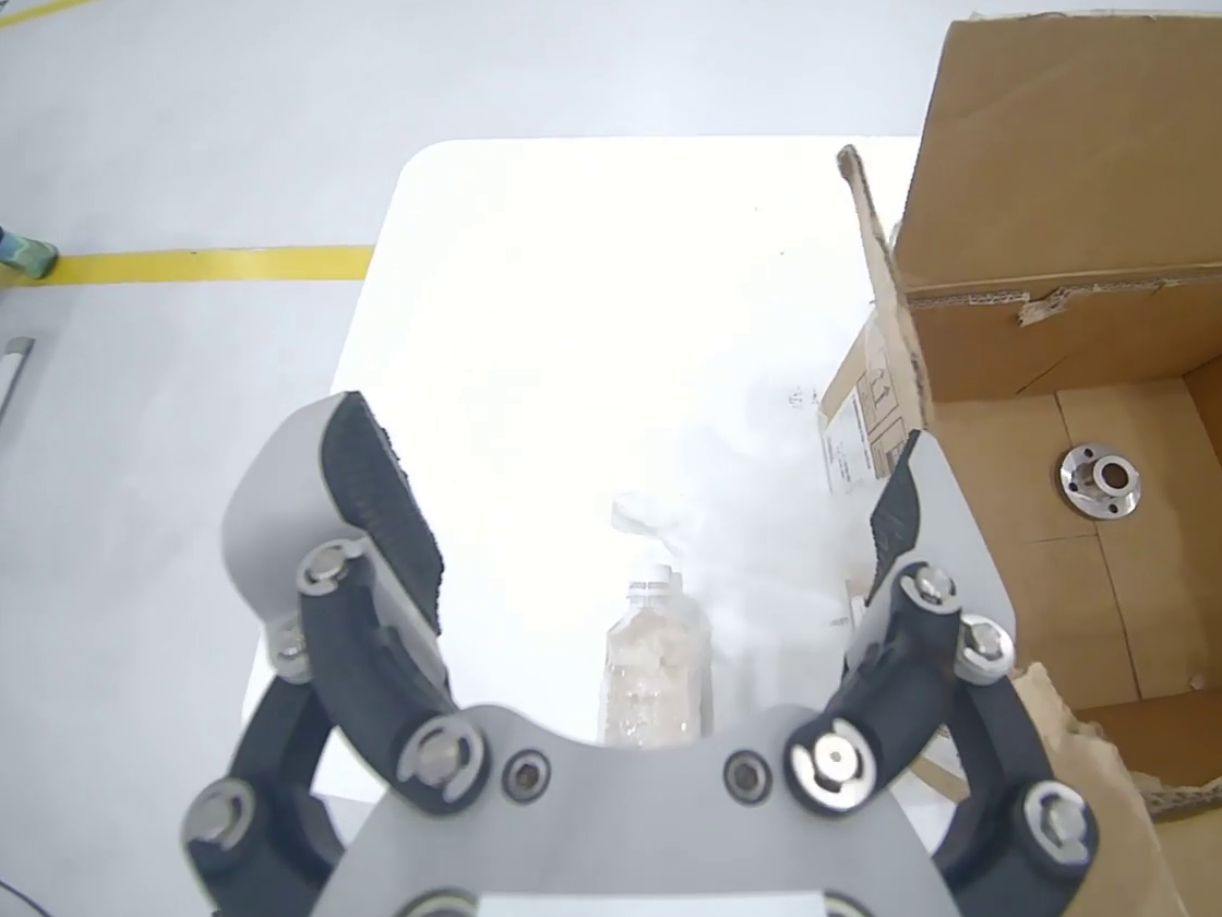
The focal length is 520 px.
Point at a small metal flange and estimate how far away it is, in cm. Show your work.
Pixel: (1101, 478)
Edges: (1060, 461), (1137, 505)
Size in pixels = √((1137 - 1060)² + (505 - 461)²) = 89 px
Actual size ≈ 5.9 cm
Depth = focal length × actual size / size in pixels = 520 × 5.9 / 89 = 34.5 cm
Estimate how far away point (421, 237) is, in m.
0.500
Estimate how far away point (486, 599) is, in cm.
37.8
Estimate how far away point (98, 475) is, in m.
1.106
